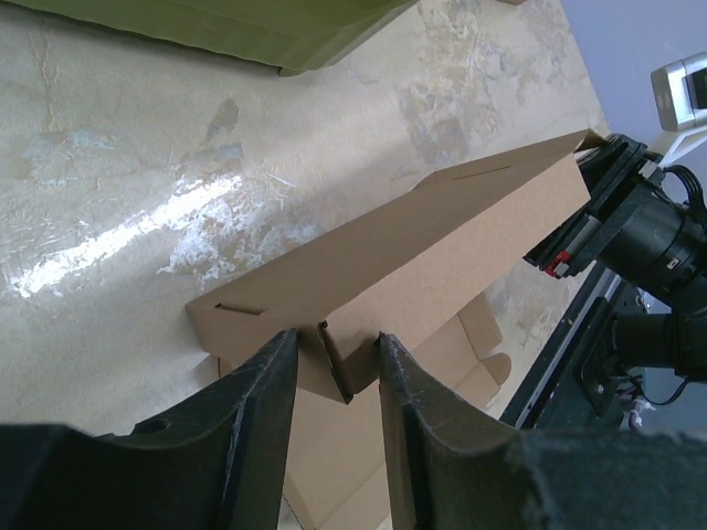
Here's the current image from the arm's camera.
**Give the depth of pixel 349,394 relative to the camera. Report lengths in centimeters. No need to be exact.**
14 centimeters

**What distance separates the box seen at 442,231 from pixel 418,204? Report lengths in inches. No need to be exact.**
3 inches

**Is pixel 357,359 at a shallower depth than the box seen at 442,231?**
Yes

